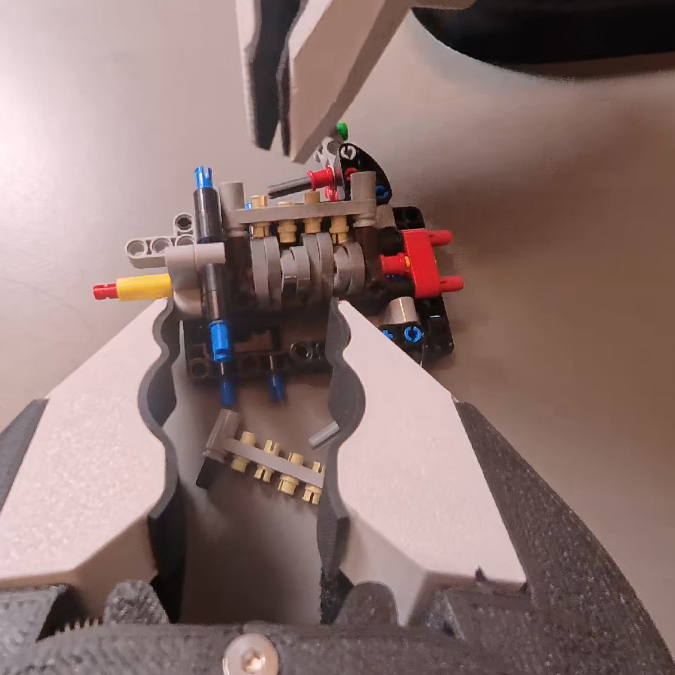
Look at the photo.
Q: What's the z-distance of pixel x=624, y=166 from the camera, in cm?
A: 22.2
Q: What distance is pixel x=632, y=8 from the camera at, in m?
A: 0.228
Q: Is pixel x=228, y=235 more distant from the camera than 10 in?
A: No
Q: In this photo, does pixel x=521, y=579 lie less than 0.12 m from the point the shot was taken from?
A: Yes
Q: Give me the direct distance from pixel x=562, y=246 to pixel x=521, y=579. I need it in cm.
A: 16.0
